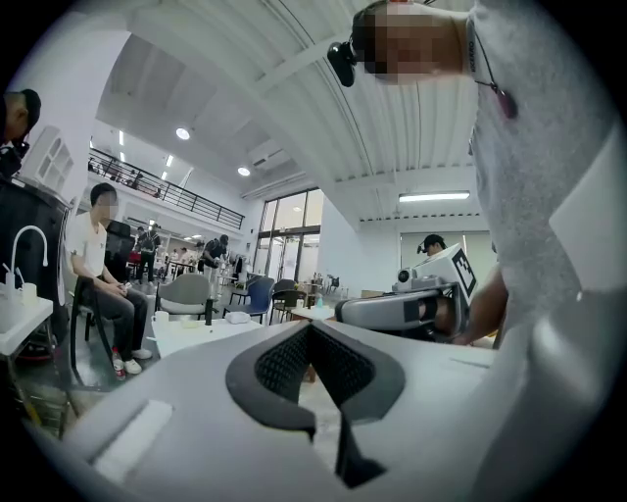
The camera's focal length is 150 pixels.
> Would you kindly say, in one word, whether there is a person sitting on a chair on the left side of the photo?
Yes
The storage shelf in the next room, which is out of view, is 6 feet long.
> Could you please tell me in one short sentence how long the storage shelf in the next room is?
The storage shelf is 6 feet long.
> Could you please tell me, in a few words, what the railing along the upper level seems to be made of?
Dark painted metal
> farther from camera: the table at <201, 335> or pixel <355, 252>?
Pixel <355, 252>.
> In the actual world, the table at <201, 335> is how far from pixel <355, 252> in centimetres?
375 centimeters.
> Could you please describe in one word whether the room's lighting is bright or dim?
Bright
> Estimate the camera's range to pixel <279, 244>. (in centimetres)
574 centimeters.
